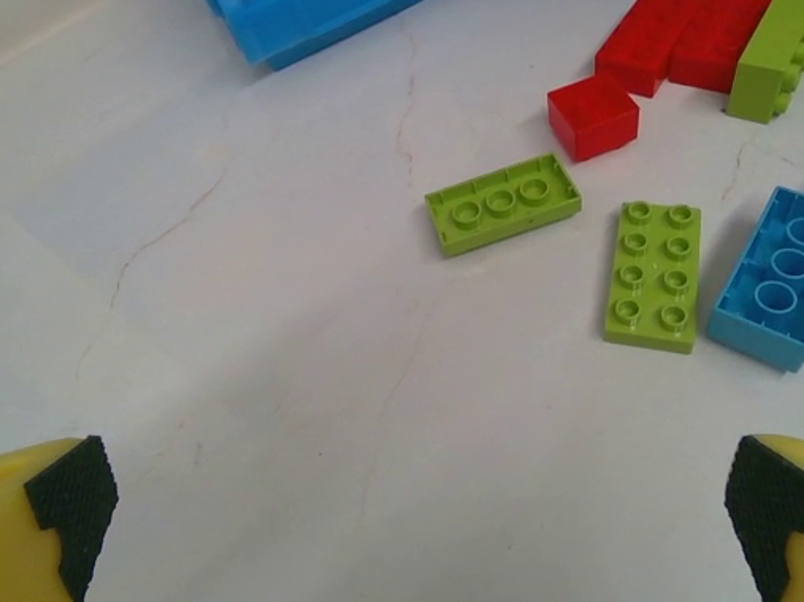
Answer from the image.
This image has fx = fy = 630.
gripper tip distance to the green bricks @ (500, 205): 0.198 m
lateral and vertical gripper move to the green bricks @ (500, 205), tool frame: right by 0.040 m, then down by 0.037 m
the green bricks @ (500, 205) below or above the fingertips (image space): above
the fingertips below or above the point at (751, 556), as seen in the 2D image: above
